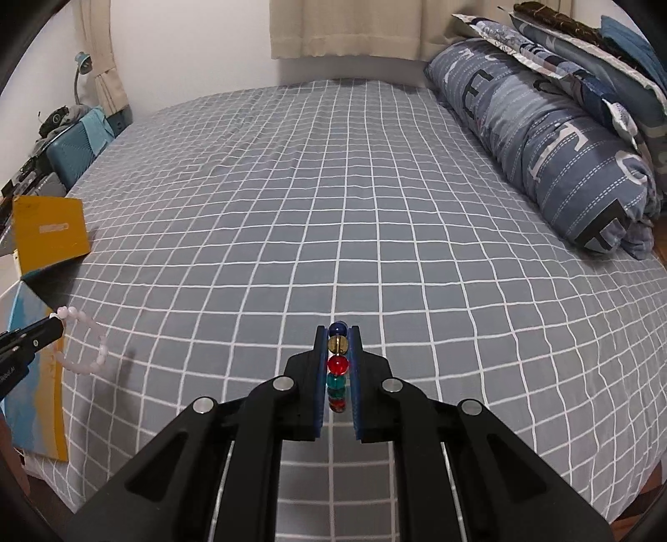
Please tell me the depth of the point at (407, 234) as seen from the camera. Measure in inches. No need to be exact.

14 inches.

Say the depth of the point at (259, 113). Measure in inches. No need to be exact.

28 inches.

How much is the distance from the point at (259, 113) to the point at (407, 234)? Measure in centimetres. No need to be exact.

70 centimetres.

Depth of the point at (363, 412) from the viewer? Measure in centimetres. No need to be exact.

6 centimetres.

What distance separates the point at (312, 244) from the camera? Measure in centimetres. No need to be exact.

33 centimetres.

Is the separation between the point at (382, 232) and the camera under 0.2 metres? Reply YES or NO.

NO.

